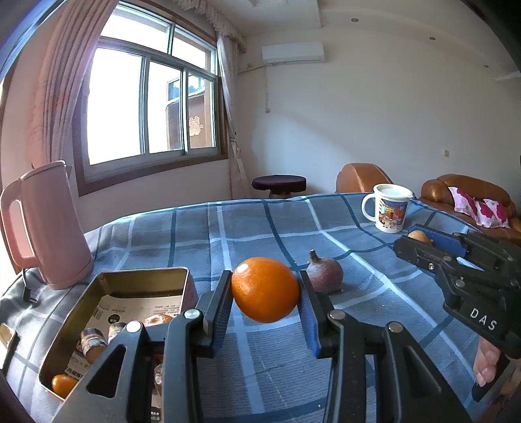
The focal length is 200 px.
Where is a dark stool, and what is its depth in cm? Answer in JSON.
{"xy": [279, 184], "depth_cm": 208.5}
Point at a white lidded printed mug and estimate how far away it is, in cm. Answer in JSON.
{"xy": [389, 208], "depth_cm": 37.4}
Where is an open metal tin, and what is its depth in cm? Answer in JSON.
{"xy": [136, 276], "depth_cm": 22.3}
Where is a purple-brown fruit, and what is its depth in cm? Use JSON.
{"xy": [324, 275], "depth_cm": 22.7}
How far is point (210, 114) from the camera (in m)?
2.07
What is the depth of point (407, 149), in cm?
191.4
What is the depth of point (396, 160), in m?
2.02
